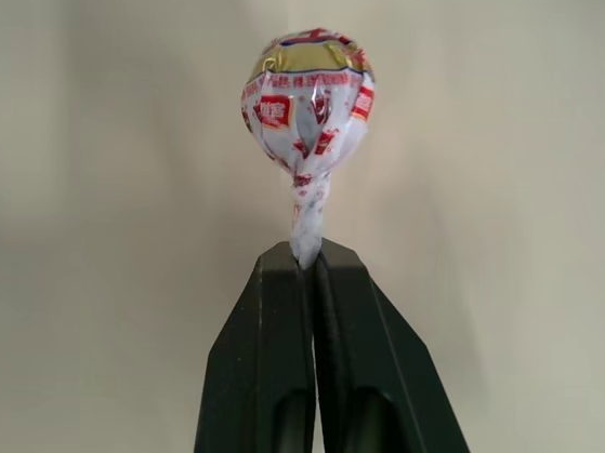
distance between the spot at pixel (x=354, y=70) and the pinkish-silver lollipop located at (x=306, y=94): 0.01m
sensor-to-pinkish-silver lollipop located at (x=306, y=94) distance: 0.08m
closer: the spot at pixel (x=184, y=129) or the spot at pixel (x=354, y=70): The spot at pixel (x=354, y=70)
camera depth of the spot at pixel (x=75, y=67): 0.11m
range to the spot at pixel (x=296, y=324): 0.07m
